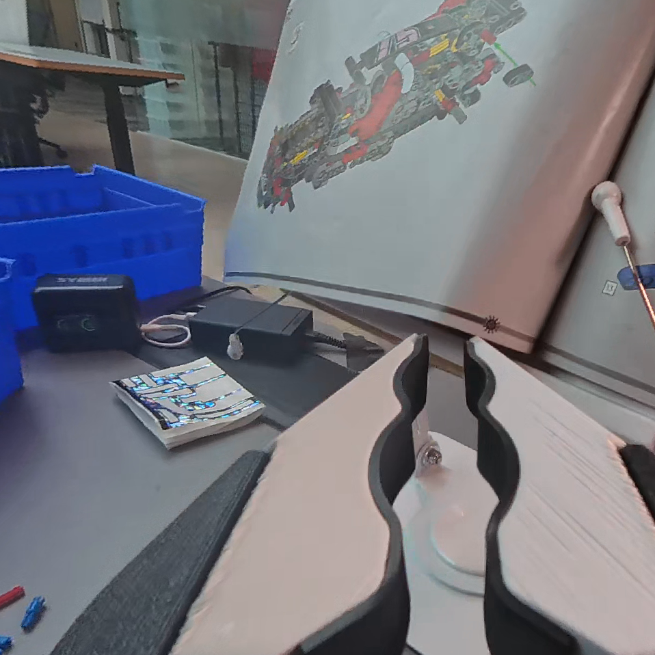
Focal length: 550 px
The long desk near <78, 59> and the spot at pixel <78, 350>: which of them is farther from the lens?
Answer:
long desk near <78, 59>
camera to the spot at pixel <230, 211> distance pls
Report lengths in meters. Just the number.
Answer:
3.875
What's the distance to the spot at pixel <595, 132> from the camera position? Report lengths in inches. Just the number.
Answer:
7.2
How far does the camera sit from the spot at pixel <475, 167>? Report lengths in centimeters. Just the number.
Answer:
19.8
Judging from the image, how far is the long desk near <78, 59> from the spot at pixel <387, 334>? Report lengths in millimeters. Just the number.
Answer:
3626
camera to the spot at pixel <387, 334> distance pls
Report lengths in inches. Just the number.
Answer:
10.0
